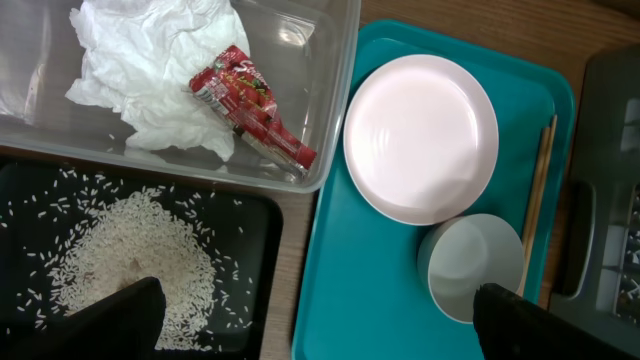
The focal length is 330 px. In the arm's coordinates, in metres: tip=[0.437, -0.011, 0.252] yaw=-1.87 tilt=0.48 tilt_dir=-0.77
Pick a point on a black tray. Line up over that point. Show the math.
Black tray: pixel (27, 178)
Going straight down, the gripper lands at: (264, 204)
Offset right in the picture: about -0.216 m
Offset up in the picture: about 0.026 m
Picture right, in the arm's axes = (cos(yaw), sin(yaw)) = (cos(-1.87), sin(-1.87)) = (-0.295, -0.956)
Picture up, in the arm's axes = (-sin(yaw), cos(yaw)) = (0.956, -0.295)
Move = offset right * picture right + offset up * picture up = -0.216 * (-0.295, -0.956) + 0.026 * (0.956, -0.295) = (0.089, 0.199) m
Goal = tip + move = (0.437, -0.011) + (0.089, 0.199) = (0.526, 0.188) m
Length of the move = sqrt(0.089^2 + 0.199^2) = 0.218 m
Already lined up (within 0.02 m)? 0.218 >= 0.02, so no
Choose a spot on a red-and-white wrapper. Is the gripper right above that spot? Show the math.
Red-and-white wrapper: pixel (230, 85)
Going straight down, the gripper lands at: (264, 204)
Offset right in the picture: about -0.034 m
Offset up in the picture: about 0.113 m
Picture right, in the arm's axes = (cos(yaw), sin(yaw)) = (cos(-1.87), sin(-1.87)) = (-0.295, -0.956)
Picture up, in the arm's axes = (-sin(yaw), cos(yaw)) = (0.956, -0.295)
Move = offset right * picture right + offset up * picture up = -0.034 * (-0.295, -0.956) + 0.113 * (0.956, -0.295) = (0.118, -0.001) m
Goal = tip + move = (0.437, -0.011) + (0.118, -0.001) = (0.555, -0.012) m
Length of the move = sqrt(0.118^2 + (-0.001)^2) = 0.118 m
Lined up (within 0.02 m)? 0.118 >= 0.02, so no
